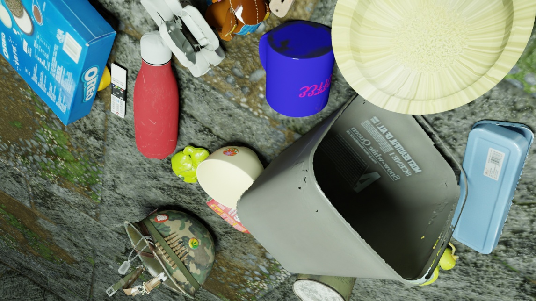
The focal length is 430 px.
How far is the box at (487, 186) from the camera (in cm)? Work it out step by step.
Edges: (506, 121), (464, 244)
Real span across the view ≈ 16.8 cm
Apparent span = √((506 - 464)² + (244 - 121)²) = 130 px
Depth = focal length · real span / apparent span = 430 · 16.8 / 130 = 55.6 cm
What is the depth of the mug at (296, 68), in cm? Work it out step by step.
Edges: (296, 20), (296, 117)
Real span across the view ≈ 11.9 cm
Apparent span = 117 - 20 = 97 px
Depth = focal length · real span / apparent span = 430 · 11.9 / 97 = 52.8 cm
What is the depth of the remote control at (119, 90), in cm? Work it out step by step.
Edges: (119, 65), (119, 116)
Real span across the view ≈ 9.1 cm
Apparent span = 116 - 65 = 51 px
Depth = focal length · real span / apparent span = 430 · 9.1 / 51 = 76.7 cm
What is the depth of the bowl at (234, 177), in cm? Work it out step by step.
Edges: (249, 148), (212, 198)
Real span across the view ≈ 10.5 cm
Apparent span = √((249 - 212)² + (198 - 148)²) = 62 px
Depth = focal length · real span / apparent span = 430 · 10.5 / 62 = 72.8 cm
